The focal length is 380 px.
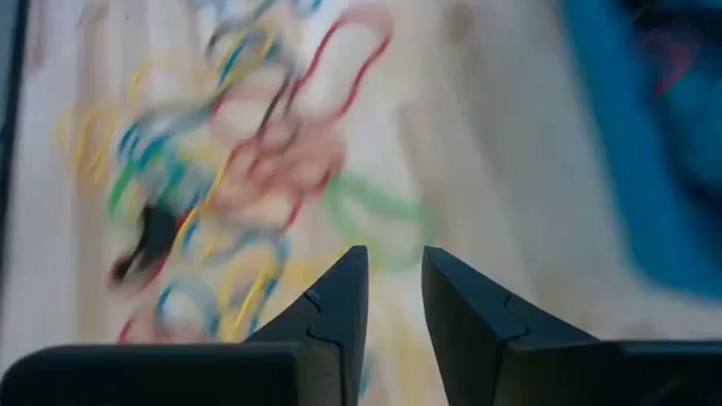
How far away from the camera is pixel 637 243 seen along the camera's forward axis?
0.603 feet

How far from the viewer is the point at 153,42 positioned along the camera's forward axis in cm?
32.5

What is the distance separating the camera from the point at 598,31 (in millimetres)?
221

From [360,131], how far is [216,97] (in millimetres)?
120

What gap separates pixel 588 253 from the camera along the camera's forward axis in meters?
0.19

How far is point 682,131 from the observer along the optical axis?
0.633ft

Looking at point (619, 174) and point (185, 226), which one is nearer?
point (619, 174)

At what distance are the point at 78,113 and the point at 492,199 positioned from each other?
338mm

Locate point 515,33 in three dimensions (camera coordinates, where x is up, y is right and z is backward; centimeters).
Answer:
(10.5, 9.6, -23.8)

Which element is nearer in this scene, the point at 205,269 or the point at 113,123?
the point at 205,269

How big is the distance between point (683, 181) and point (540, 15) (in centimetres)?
12.6

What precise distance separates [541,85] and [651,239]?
0.10 meters

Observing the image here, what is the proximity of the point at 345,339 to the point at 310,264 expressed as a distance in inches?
6.76

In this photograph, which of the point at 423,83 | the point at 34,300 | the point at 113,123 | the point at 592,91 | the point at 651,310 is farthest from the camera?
the point at 113,123

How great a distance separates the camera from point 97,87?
1.074 feet

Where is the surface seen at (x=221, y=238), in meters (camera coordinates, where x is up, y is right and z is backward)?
(-0.023, -0.090, -0.251)

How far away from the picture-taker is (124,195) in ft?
0.93

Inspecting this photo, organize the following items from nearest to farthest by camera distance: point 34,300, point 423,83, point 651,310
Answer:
point 651,310
point 423,83
point 34,300

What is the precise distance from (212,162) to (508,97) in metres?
0.20

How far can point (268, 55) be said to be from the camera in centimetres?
28.6

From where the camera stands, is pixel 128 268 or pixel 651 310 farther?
pixel 128 268

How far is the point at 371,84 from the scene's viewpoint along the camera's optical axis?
255 mm

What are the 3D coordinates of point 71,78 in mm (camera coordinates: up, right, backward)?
(110, -256, -340)
